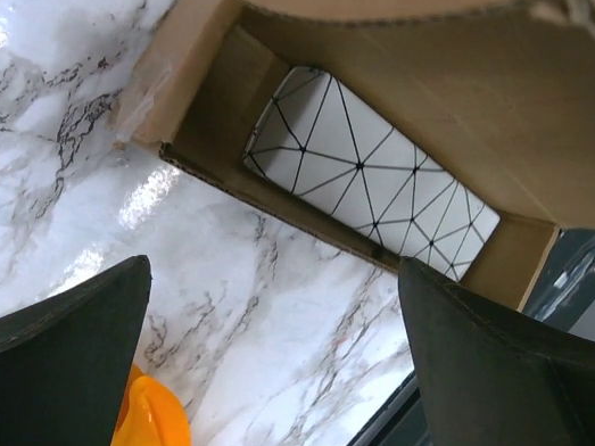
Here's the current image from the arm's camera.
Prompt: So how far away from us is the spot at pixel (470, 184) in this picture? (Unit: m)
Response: about 0.246 metres

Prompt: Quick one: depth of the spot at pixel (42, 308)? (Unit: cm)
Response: about 9.7 centimetres

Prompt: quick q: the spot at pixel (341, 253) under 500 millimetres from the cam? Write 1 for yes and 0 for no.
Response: 1

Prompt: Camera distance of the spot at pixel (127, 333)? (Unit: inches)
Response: about 5.1 inches

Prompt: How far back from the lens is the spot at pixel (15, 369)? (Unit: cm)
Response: about 7.8 centimetres

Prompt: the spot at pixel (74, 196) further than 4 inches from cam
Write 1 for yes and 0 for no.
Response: 1

